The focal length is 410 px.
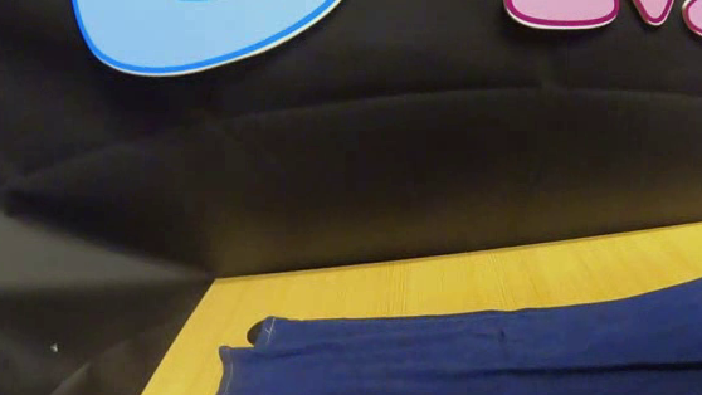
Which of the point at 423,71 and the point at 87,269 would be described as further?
the point at 87,269

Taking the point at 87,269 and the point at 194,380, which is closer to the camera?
the point at 194,380

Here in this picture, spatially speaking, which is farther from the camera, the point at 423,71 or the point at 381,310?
the point at 381,310

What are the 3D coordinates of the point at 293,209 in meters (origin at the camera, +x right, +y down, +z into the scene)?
(-0.070, 0.016, 0.489)

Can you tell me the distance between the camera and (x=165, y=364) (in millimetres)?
448

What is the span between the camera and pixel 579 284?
0.429 m

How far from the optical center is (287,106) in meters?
0.383

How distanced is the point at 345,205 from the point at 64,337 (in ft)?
1.726

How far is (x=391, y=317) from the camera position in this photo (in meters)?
0.455

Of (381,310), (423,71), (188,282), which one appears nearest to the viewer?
(423,71)

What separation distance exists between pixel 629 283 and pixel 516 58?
33.9cm

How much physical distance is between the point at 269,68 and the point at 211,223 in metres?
0.252

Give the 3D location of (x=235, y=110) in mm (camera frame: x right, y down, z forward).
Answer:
(-117, -102, 388)

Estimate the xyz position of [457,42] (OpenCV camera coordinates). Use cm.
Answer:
(9.0, -16.2, 33.0)

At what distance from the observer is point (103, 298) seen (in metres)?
0.538

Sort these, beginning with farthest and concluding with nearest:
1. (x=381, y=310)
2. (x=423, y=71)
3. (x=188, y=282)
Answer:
(x=188, y=282), (x=381, y=310), (x=423, y=71)

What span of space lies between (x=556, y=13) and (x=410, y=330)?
0.400m

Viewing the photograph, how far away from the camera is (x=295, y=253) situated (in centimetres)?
55.6

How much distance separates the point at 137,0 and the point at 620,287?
2.121 ft

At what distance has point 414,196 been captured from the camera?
1.525 ft

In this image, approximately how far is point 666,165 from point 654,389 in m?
0.313

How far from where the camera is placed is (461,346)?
37.4cm

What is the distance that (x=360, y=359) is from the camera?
1.279ft
